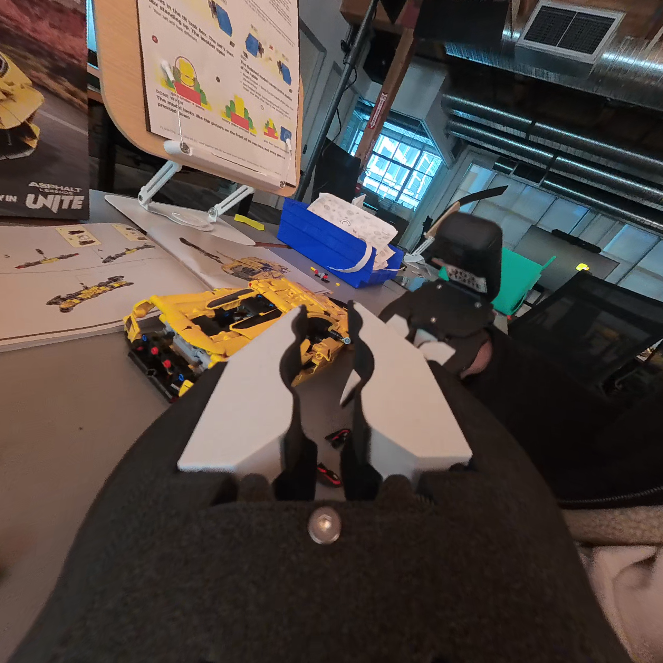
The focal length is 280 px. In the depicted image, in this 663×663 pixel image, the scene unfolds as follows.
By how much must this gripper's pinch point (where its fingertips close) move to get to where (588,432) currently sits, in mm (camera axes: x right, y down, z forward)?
(277, 123, 148)

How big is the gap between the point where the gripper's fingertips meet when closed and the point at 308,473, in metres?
0.128

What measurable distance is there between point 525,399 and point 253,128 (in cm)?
57.0

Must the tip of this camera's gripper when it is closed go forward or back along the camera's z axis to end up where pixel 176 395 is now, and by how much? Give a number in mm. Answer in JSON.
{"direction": "forward", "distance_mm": 42}

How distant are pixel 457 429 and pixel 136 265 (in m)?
0.357

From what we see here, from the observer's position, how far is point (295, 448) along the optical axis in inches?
2.93

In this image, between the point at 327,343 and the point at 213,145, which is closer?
the point at 327,343

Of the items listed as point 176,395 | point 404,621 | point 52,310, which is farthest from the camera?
point 52,310

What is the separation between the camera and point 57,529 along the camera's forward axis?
0.128 meters

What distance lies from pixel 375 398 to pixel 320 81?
19.878 ft

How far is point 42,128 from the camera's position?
0.970ft

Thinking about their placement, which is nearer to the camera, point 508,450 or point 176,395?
point 508,450

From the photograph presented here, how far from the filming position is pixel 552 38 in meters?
2.461

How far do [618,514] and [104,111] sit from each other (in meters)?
2.297

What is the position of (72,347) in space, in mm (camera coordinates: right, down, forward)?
(-194, 12, 209)

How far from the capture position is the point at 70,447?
15.6 centimetres

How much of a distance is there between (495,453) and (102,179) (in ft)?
7.452

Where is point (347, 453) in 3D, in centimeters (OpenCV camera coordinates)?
(1.3, 10.0, 22.7)

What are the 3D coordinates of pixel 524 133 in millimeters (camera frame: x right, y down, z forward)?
(3234, -3315, 4665)

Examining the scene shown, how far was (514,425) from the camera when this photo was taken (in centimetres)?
32.8

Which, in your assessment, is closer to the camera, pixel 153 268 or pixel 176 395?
pixel 176 395

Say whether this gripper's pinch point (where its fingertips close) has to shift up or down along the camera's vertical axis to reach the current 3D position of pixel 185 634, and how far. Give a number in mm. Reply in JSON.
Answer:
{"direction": "down", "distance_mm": 56}

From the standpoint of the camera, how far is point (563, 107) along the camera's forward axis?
4004 mm

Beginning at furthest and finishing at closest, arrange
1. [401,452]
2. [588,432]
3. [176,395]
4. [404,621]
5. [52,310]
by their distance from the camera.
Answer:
[588,432] > [52,310] > [176,395] > [401,452] > [404,621]

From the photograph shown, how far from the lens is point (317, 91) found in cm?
462.4

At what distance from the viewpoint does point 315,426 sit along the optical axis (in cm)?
24.6

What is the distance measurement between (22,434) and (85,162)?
351mm
